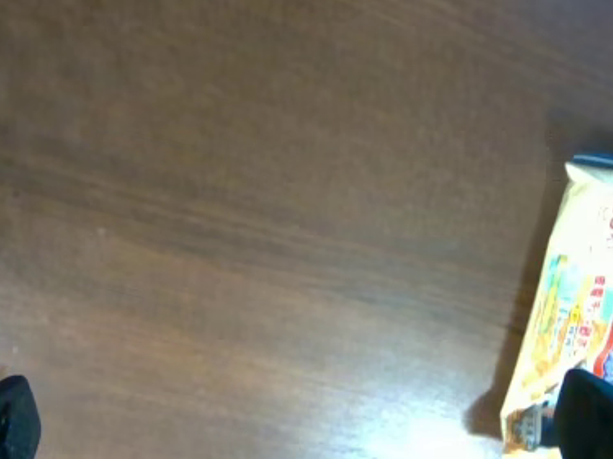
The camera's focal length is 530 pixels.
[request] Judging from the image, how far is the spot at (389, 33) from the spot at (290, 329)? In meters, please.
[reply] 0.194 m
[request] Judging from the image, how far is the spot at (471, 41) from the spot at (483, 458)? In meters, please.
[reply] 0.288 m
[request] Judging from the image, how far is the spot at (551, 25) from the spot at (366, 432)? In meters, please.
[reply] 0.293 m
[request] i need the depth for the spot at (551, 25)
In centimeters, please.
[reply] 33.2 cm
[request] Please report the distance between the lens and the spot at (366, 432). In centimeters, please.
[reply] 36.6 cm
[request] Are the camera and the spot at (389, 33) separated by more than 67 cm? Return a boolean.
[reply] false
